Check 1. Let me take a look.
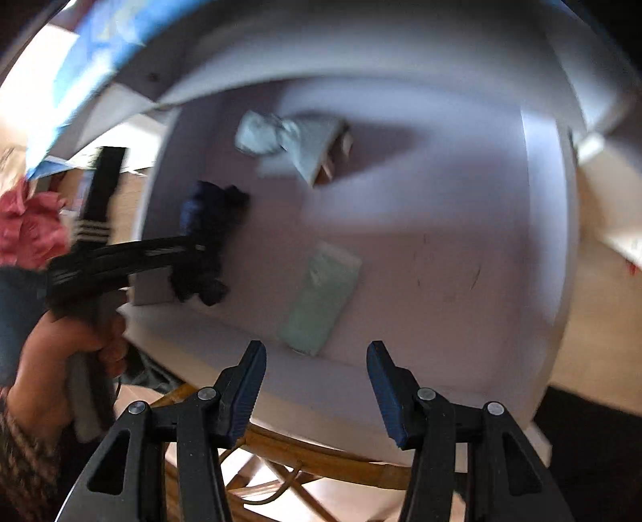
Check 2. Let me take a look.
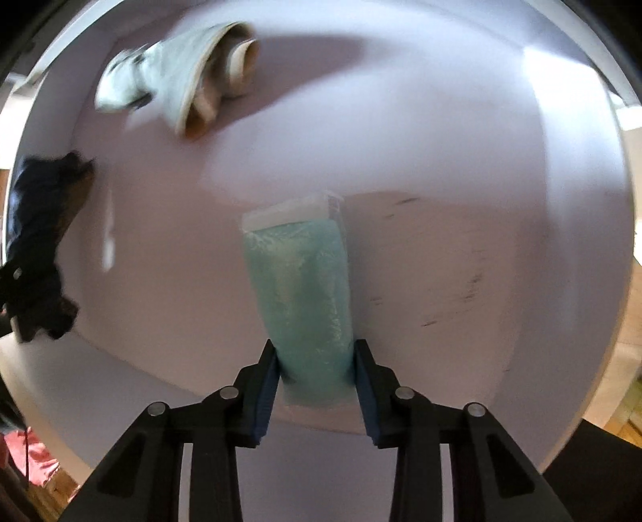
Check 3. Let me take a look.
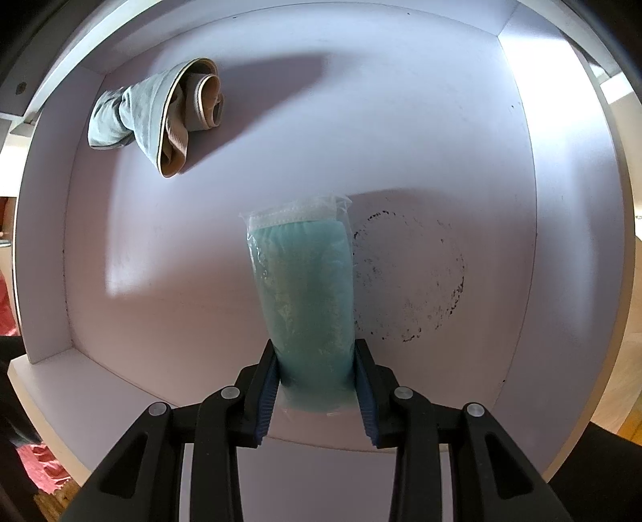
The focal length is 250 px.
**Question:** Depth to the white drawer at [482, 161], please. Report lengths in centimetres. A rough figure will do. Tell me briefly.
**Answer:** Roughly 9 centimeters from the viewpoint.

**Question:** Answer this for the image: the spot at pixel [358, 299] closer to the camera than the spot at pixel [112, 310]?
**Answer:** Yes.

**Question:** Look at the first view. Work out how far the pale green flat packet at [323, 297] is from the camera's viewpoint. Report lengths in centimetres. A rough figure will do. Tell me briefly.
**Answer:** 23 centimeters from the camera.

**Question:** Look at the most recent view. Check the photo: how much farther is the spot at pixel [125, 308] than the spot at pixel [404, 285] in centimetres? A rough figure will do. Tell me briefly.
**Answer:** by 3 centimeters

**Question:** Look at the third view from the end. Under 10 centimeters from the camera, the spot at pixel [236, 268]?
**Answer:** No.

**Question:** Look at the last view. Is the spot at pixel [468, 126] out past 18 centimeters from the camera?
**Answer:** No.

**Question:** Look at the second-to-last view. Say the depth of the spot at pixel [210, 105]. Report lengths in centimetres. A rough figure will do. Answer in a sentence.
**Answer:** It's 9 centimeters away.

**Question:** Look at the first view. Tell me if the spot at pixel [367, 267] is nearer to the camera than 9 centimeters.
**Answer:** No.

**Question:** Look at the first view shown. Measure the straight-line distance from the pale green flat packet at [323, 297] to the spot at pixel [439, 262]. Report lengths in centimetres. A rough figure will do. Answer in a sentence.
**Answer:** I get 11 centimeters.

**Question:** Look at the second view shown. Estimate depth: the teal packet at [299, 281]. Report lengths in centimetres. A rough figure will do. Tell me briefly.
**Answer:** Somewhere near 9 centimeters.

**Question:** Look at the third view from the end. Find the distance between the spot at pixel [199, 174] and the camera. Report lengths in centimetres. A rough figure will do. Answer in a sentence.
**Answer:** Its depth is about 27 centimeters.

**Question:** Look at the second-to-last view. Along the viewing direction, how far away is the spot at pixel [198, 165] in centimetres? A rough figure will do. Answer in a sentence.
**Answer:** It's roughly 11 centimeters from the lens.

